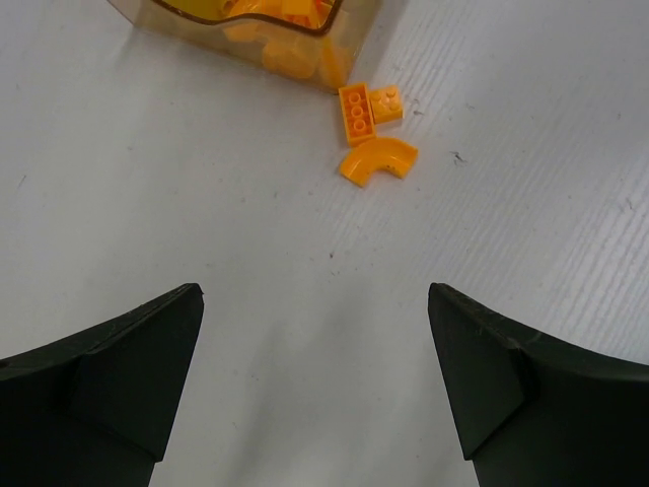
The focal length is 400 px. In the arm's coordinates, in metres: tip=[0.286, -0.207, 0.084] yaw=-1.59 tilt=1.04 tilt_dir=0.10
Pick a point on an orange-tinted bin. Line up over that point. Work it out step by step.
Orange-tinted bin: at (307, 41)
Spot straight below the gripper: (342, 296)
Gap right in the picture ≈ -0.005 m
Gap up in the picture ≈ 0.112 m
Picture right, in the arm's axes = (cos(yaw), sin(yaw)) = (cos(-1.59), sin(-1.59)) = (-0.019, -1.000)
Picture up, in the arm's axes = (-sin(yaw), cos(yaw)) = (1.000, -0.019)
Move = gap right × picture right + gap up × picture up = -0.005 × (-0.019, -1.000) + 0.112 × (1.000, -0.019) = (0.112, 0.003) m
Goal = tip + move = (0.286, -0.207) + (0.112, 0.003) = (0.398, -0.204) m
Distance to move = √(0.112² + 0.003²) = 0.112 m
Lined up before the move (within 0.02 m)? 0.112 ≥ 0.02, so no
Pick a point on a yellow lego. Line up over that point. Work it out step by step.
Yellow lego: at (386, 100)
Spot straight below the gripper: (342, 296)
Gap right in the picture ≈ 0.028 m
Gap up in the picture ≈ 0.107 m
Picture right, in the arm's axes = (cos(yaw), sin(yaw)) = (cos(-1.59), sin(-1.59)) = (-0.019, -1.000)
Picture up, in the arm's axes = (-sin(yaw), cos(yaw)) = (1.000, -0.019)
Move = gap right × picture right + gap up × picture up = 0.028 × (-0.019, -1.000) + 0.107 × (1.000, -0.019) = (0.106, -0.030) m
Goal = tip + move = (0.286, -0.207) + (0.106, -0.030) = (0.392, -0.237) m
Distance to move = √(0.106² + (-0.030)²) = 0.110 m
Lined up before the move (within 0.02 m)? 0.110 ≥ 0.02, so no
